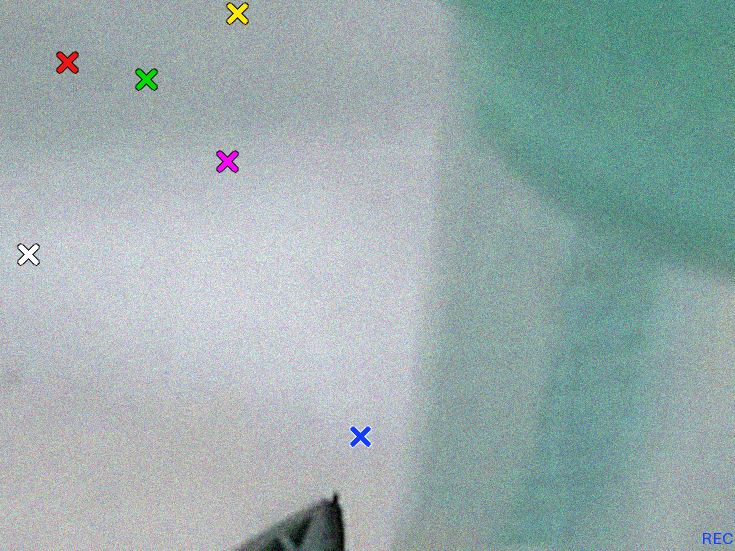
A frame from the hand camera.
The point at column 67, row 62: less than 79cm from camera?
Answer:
yes
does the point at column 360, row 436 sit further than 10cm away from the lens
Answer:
yes
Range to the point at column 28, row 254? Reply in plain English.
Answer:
The point at column 28, row 254 sits about 33.4cm away.
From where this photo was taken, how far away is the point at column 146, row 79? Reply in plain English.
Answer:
Looks like 39.5cm.
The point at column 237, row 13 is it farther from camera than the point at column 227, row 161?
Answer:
yes
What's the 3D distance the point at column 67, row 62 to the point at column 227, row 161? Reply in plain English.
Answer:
About 7.8cm.
